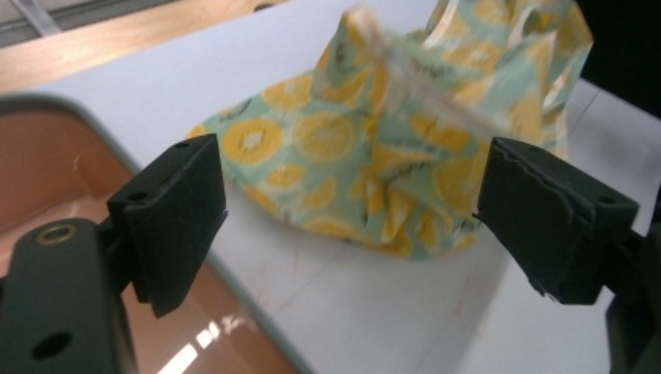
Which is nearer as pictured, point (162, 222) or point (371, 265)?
point (162, 222)

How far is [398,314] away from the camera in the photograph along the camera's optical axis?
236 millimetres

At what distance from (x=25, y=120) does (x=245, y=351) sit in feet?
0.61

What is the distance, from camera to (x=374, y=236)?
25.1 cm

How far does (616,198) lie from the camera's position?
0.07 metres

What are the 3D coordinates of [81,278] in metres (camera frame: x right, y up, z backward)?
(-0.038, -0.014, -0.051)

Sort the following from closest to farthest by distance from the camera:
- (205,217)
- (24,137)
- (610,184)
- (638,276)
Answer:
(638,276) → (205,217) → (24,137) → (610,184)

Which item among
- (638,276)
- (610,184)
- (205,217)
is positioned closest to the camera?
(638,276)

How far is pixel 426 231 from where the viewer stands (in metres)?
0.25

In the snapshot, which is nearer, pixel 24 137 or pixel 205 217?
pixel 205 217

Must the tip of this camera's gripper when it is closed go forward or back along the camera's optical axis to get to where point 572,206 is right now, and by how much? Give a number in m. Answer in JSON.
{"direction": "back", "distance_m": 0.040}

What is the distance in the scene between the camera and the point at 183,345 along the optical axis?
0.20 meters

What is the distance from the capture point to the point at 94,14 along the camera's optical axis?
55.51 inches

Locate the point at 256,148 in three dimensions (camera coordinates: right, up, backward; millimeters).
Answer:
(-59, 31, -269)

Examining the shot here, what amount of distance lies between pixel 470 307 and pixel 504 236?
18.1cm

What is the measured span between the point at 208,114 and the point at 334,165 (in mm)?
137

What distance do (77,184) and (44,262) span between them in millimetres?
225

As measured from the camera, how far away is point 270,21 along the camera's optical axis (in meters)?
0.43

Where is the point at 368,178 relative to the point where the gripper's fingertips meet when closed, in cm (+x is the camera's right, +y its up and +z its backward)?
(2.3, 0.2, -14.4)

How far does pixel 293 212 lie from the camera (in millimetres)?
250

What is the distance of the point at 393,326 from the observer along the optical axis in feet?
0.76

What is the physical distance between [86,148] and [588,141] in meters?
0.50

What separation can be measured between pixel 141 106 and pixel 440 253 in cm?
28.7

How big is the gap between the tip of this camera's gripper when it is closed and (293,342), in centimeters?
15.3

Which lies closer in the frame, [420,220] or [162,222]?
[162,222]

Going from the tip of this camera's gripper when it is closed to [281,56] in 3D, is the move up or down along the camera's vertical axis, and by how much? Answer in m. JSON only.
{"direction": "up", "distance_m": 0.144}

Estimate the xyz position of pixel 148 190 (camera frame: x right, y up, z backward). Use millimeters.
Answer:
(-38, -1, -70)
